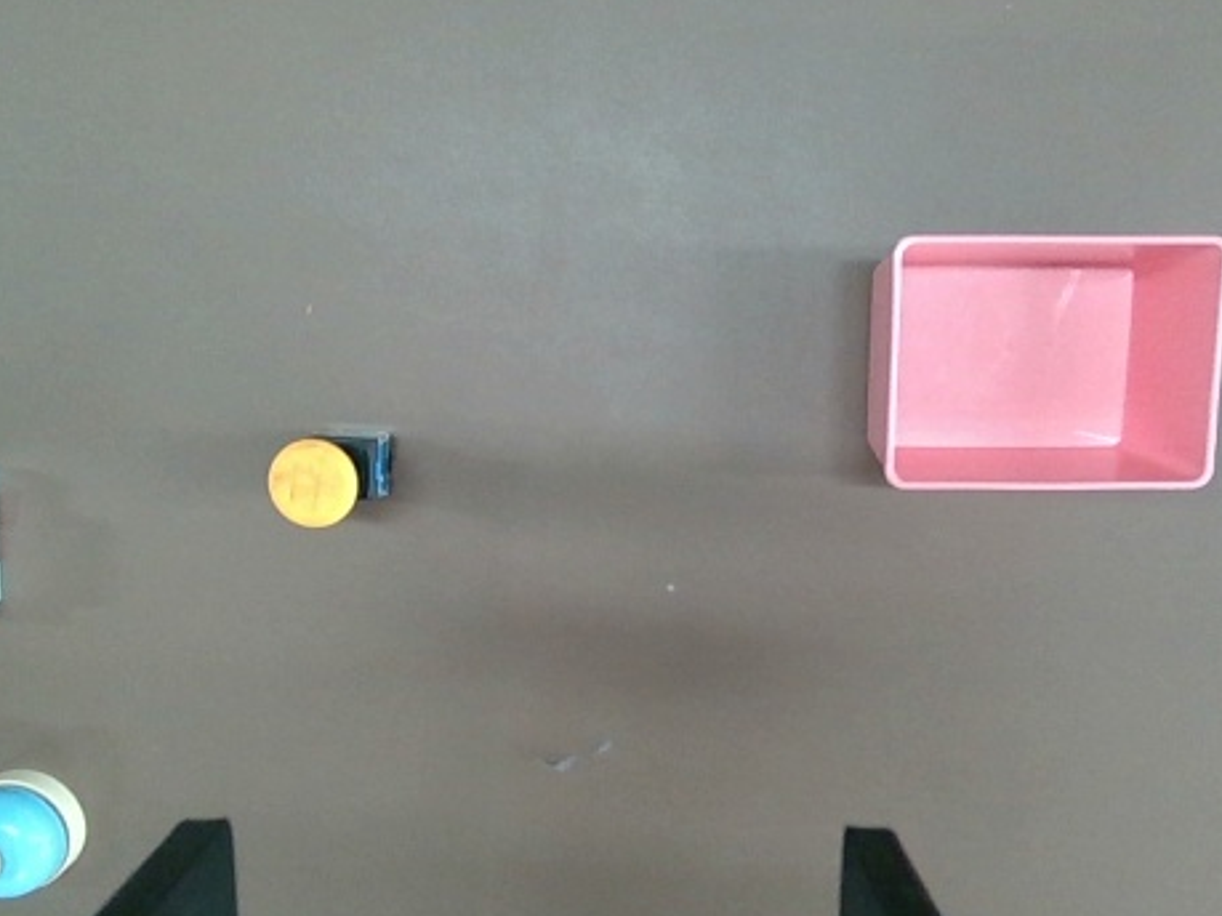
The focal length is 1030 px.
Jaw opening for the yellow cap at (310, 480)? I need it in meters.
around 0.039 meters
Tell me how far into the scene the yellow cap at (310, 480) sits, measured from the camera. I need it in meters.
around 0.447 meters
